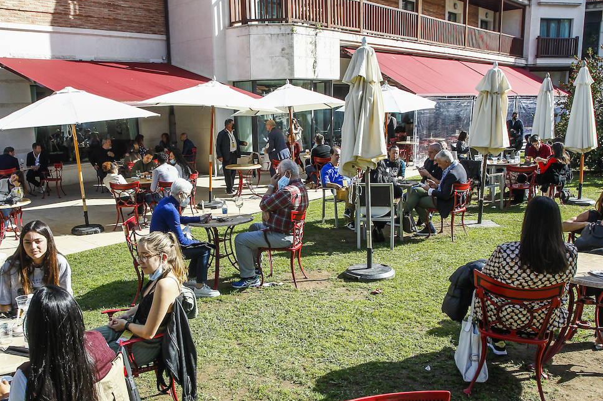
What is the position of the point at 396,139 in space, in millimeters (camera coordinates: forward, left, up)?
(17409, -3085, 1998)

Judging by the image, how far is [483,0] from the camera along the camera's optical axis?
27994 mm

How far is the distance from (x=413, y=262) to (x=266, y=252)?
83.0 inches

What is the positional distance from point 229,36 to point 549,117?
28.0 feet

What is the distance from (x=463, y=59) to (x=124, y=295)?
21.6 m

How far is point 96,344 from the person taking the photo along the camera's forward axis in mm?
2399

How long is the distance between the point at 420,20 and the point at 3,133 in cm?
1529

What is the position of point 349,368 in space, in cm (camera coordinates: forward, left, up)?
(428, -39, -139)

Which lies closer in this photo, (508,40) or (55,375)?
(55,375)

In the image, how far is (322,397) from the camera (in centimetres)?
386

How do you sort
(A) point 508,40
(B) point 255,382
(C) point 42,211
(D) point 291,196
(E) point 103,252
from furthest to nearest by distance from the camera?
1. (A) point 508,40
2. (C) point 42,211
3. (E) point 103,252
4. (D) point 291,196
5. (B) point 255,382

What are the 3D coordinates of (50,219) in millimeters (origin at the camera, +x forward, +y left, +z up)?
(9968, 5018, -373)

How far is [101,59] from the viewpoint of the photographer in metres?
13.6

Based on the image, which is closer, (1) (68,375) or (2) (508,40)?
(1) (68,375)

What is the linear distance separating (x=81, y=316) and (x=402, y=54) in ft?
62.2

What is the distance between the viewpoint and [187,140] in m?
14.1

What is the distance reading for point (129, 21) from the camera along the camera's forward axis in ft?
47.0

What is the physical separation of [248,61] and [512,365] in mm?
11733

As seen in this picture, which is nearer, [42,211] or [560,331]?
[560,331]

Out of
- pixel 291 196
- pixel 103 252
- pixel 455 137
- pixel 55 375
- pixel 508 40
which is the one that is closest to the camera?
pixel 55 375

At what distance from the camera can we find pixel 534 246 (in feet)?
12.1

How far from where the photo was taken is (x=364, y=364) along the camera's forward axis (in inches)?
171

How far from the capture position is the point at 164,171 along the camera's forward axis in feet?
27.6
